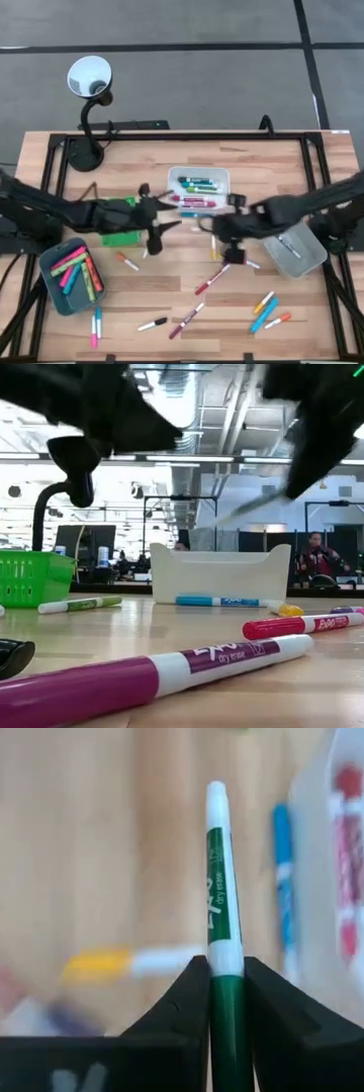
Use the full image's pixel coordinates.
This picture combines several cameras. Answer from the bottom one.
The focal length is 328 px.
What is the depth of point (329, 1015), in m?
0.07
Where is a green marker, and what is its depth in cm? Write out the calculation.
Pixel: (219, 900)
Opposite edges: (207, 938), (241, 936)
Size in the image = √((241 - 207)² + (938 - 936)²) = 34 px
True size ≈ 1.0 cm
Distance from the camera = focal length · true size / size in the image = 328 · 1.0 / 34 = 9.6 cm
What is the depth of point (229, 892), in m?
0.11
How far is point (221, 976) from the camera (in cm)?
9.0
